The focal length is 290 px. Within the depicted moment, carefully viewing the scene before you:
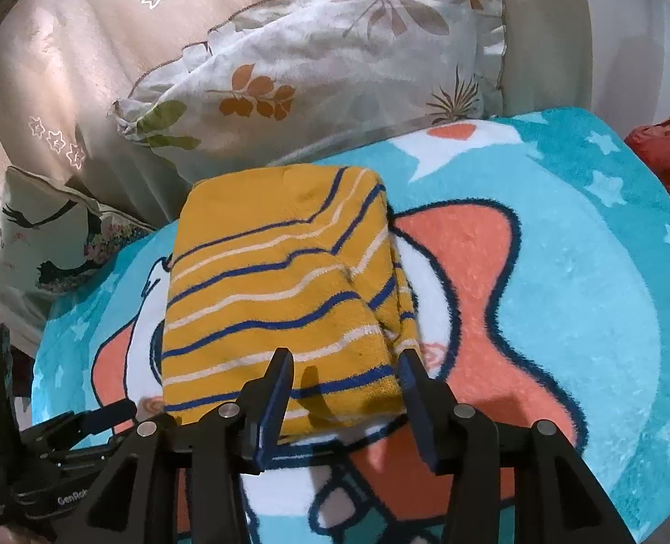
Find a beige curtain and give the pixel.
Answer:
[69, 52]

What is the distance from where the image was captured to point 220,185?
0.945ft

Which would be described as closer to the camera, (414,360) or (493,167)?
(414,360)

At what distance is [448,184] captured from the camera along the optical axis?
254mm

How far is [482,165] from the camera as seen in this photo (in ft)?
0.820

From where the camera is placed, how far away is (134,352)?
0.883 feet

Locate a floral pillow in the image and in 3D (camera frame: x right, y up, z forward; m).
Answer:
(312, 66), at (-0.025, 0.206, 0.234)

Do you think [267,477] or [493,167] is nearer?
[267,477]

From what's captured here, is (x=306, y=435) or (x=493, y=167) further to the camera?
(x=493, y=167)

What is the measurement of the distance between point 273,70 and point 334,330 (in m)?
0.256

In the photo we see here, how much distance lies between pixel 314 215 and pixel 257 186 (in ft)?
0.271

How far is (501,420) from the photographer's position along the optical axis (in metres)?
0.141

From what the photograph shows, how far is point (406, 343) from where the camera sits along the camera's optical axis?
151mm

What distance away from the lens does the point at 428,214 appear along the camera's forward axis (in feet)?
0.799

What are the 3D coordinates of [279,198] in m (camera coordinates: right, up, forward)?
(-0.046, 0.061, 0.231)

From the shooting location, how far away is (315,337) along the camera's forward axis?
0.488 ft

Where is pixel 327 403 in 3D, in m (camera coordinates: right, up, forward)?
(-0.004, -0.065, 0.133)

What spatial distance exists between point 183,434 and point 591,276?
26.9 cm

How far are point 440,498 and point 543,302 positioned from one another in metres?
0.152
